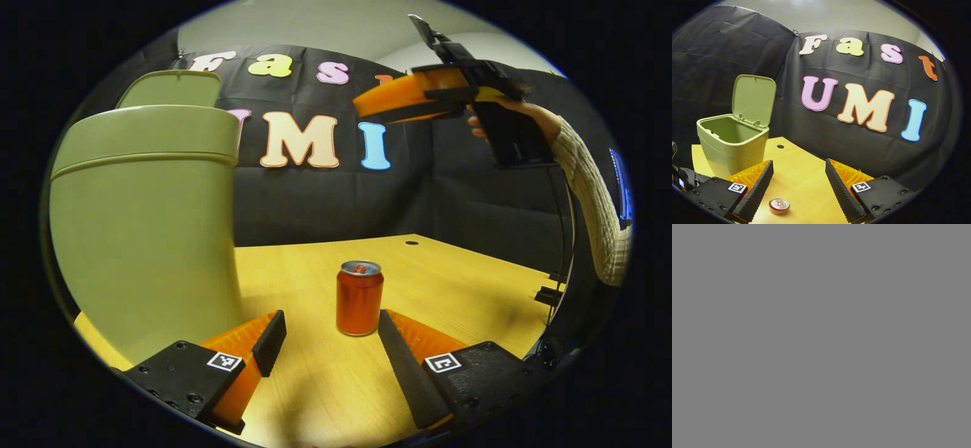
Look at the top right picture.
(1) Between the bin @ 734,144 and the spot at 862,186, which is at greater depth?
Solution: The bin @ 734,144 is further away.
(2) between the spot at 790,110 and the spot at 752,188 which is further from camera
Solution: The spot at 790,110 is further.
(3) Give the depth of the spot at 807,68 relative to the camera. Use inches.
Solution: It's roughly 35.2 inches from the lens.
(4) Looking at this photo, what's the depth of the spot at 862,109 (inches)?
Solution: I'd estimate 27.3 inches.
